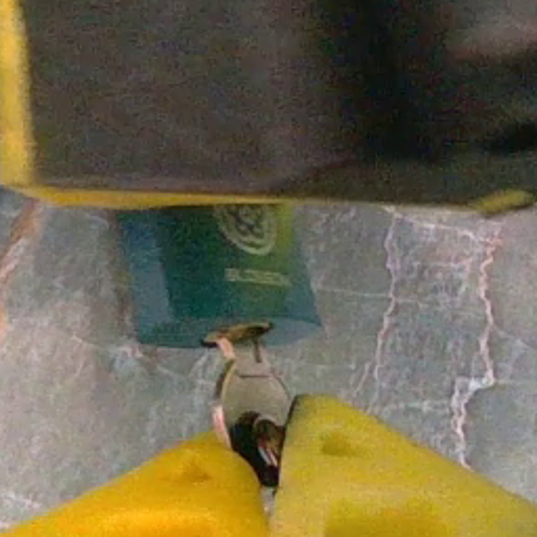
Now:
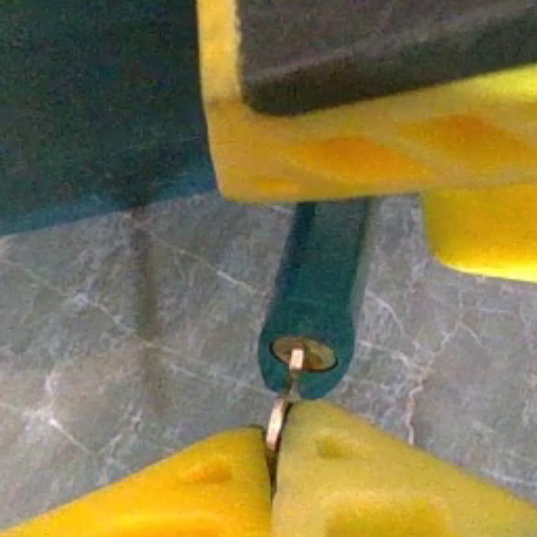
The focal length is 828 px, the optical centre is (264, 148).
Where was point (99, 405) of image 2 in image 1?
hidden
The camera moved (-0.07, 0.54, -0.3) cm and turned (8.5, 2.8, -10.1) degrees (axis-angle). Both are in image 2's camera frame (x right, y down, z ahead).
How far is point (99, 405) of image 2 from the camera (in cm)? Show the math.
Same point in image 1: hidden, so can't triangulate
Depth ≈ 13.9 cm
